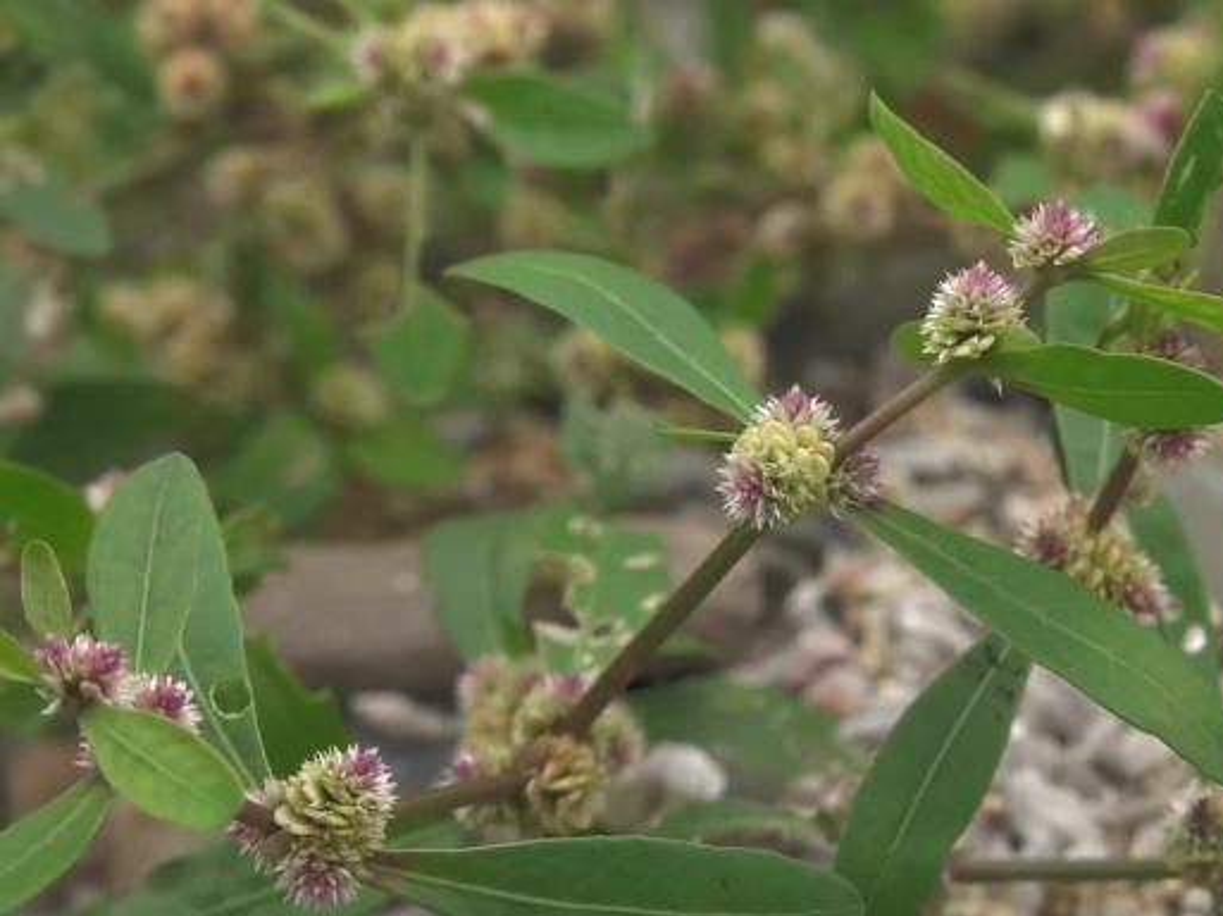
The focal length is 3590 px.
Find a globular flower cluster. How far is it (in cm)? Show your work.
Pixel: (537, 750)
Edge pixels: (466, 673), (601, 812)
Apparent size = √((601 - 466)² + (812 - 673)²) = 194 px
True size ≈ 1.9 cm
Depth = focal length · true size / apparent size = 3590 · 1.9 / 194 = 35.2 cm
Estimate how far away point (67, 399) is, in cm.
44.4
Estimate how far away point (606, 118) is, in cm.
41.1
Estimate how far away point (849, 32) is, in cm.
50.7
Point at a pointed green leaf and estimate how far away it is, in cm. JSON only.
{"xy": [1071, 640], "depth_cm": 31.3}
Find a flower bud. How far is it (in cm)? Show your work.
Pixel: (323, 826)
Edge pixels: (277, 883), (377, 752)
Apparent size = √((377 - 277)² + (883 - 752)²) = 165 px
True size ≈ 1.4 cm
Depth = focal length · true size / apparent size = 3590 · 1.4 / 165 = 30.5 cm
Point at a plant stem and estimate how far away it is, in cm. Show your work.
Pixel: (1062, 869)
Edge pixels: (950, 871), (1181, 871)
Apparent size = 1181 - 950 = 231 px
True size ≈ 2.2 cm
Depth = focal length · true size / apparent size = 3590 · 2.2 / 231 = 34.2 cm
